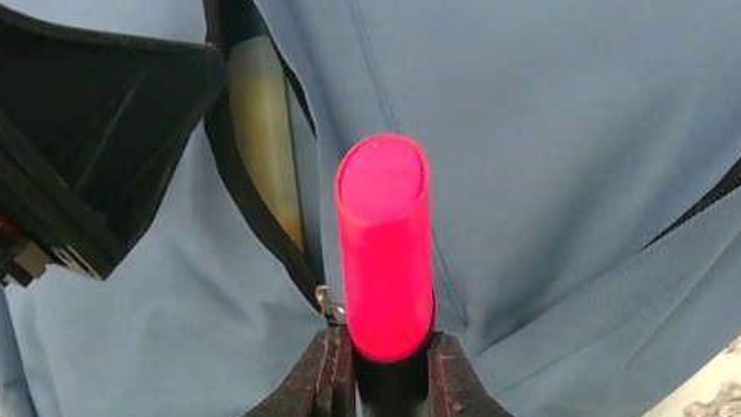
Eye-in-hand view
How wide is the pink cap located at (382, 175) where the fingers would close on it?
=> 1.5cm
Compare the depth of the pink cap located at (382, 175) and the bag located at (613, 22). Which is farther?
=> the bag
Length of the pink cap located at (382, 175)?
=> 4.1cm
